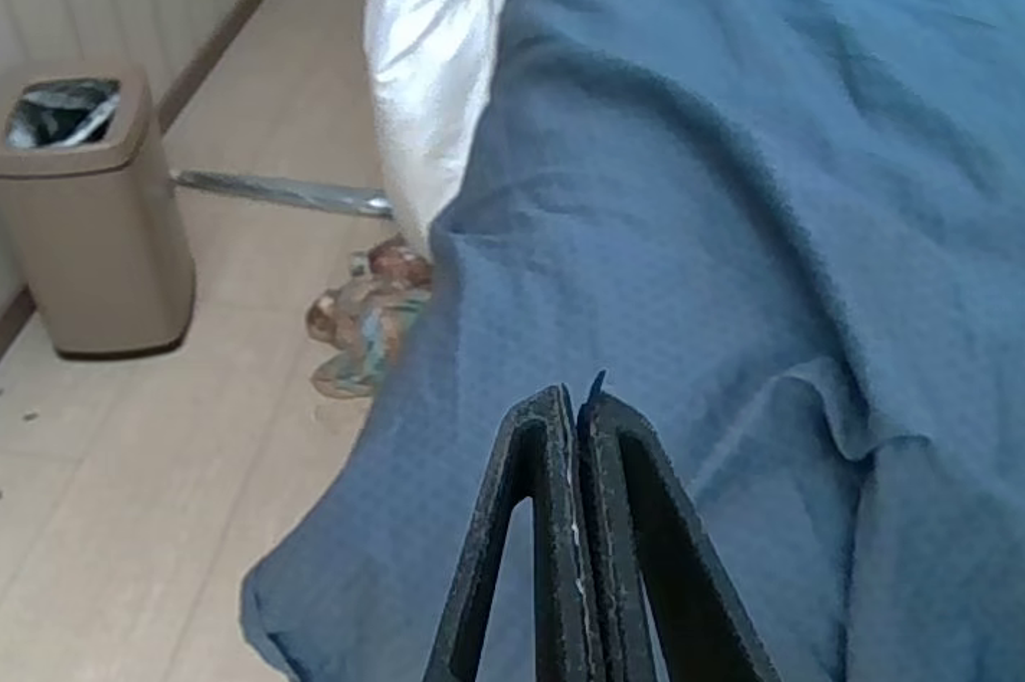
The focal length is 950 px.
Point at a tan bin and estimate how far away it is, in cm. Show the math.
Position in the image: (89, 193)
Endpoints: (47, 63), (120, 356)
Span in pixels = √((120 − 47)² + (356 − 63)²) = 302 px
True span ≈ 34.1 cm
Distance from the camera = focal length × true span / span in pixels = 950 × 34.1 / 302 = 107.3 cm
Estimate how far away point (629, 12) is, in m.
0.546
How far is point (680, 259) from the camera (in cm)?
39.3
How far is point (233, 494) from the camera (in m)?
1.032
